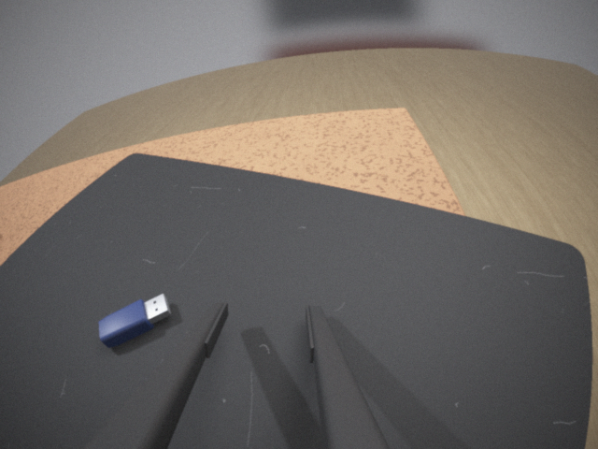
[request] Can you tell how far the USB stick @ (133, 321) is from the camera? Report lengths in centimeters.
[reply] 13.1 cm
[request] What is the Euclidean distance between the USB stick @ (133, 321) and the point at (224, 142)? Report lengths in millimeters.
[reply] 207 mm
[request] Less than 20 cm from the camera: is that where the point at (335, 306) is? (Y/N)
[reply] Y
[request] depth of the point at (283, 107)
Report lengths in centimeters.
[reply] 229.5 cm
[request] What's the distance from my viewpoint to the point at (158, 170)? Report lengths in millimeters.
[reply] 271 mm
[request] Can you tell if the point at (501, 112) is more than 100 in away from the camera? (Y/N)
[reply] N
